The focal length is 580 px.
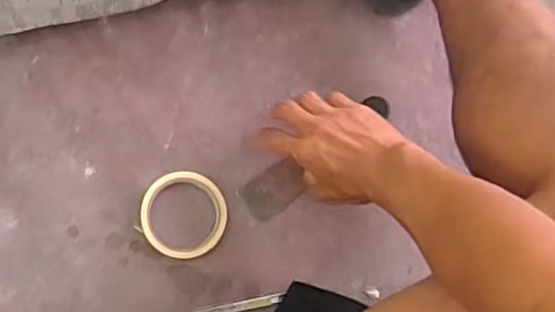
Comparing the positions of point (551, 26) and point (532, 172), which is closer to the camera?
point (532, 172)

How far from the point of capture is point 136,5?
0.62 metres

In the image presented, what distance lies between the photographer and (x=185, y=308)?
0.62 m

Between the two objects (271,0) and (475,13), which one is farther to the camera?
(271,0)

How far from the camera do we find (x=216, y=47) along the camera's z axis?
2.245ft

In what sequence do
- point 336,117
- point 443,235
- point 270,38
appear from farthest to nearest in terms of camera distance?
1. point 270,38
2. point 336,117
3. point 443,235

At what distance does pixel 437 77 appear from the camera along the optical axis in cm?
72.5

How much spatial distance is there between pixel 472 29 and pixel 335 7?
168 millimetres

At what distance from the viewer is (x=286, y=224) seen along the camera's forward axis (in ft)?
2.15

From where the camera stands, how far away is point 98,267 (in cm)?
60.3

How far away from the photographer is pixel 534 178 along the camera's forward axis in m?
0.51

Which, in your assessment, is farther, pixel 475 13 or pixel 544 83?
pixel 475 13

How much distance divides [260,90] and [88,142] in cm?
20.7

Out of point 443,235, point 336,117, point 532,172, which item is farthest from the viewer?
point 336,117

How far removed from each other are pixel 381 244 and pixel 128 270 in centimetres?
28.6

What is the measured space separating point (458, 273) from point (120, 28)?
0.45 m

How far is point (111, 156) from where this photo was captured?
62.8cm

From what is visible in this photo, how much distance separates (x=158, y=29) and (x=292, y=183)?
23.6cm

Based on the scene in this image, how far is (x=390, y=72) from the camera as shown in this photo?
0.72 m

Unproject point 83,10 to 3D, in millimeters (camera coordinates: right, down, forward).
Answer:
(-205, -152, 598)

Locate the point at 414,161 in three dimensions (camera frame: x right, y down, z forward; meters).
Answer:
(0.108, 0.006, 0.497)

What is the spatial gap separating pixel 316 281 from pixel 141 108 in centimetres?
28.0

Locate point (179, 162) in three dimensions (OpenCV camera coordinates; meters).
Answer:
(-0.113, 0.008, 0.647)
